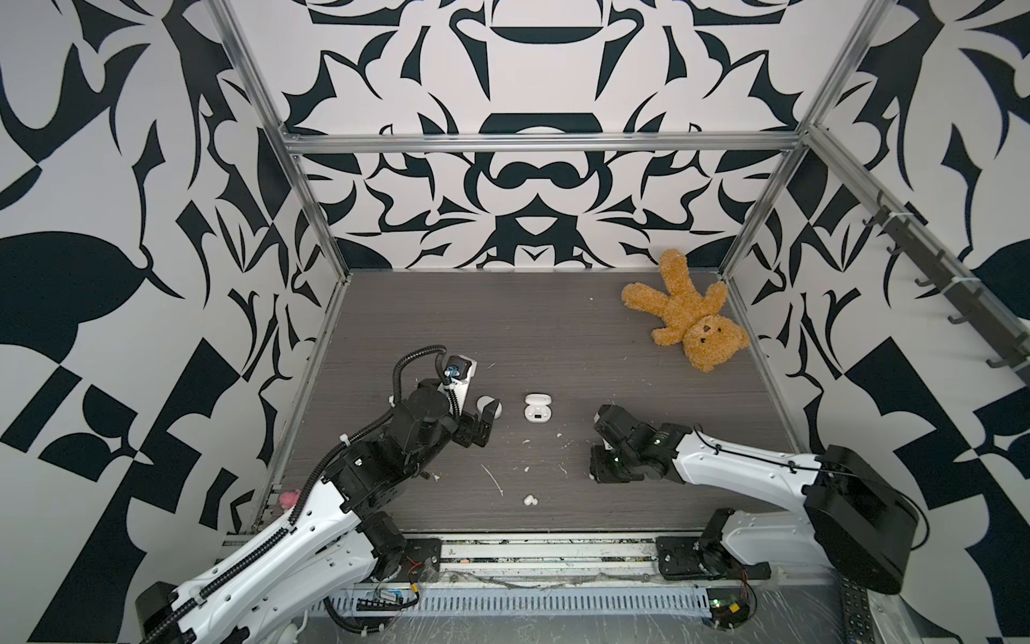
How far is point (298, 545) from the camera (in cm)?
45.4
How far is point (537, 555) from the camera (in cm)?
77.0
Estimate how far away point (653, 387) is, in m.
1.00
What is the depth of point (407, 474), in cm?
53.2
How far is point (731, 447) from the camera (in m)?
0.56
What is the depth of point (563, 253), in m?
1.25
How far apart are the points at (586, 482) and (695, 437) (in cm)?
33.0
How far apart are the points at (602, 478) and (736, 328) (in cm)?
53.1
